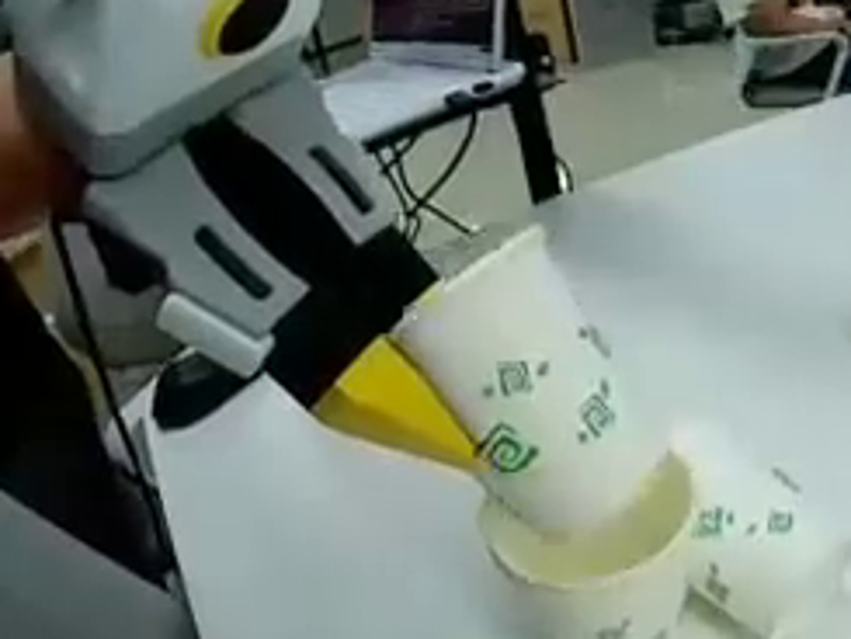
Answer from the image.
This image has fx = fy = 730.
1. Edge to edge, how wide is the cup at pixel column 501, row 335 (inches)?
1.8 inches, roughly.
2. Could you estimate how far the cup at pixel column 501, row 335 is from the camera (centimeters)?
It's about 19.7 centimeters away.
